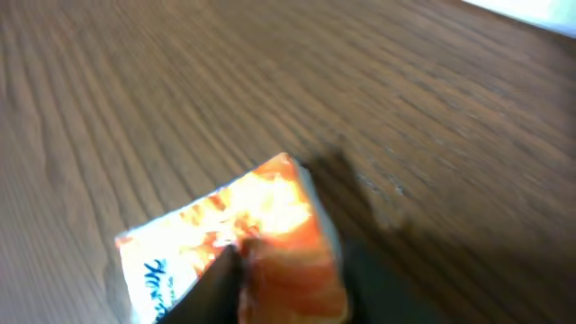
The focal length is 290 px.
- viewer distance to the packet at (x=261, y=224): 8.4 centimetres
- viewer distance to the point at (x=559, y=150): 9.1 centimetres
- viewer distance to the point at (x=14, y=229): 16.5 centimetres
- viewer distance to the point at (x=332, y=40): 12.8 centimetres
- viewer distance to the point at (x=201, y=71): 15.0 centimetres
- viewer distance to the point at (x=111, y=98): 16.6 centimetres
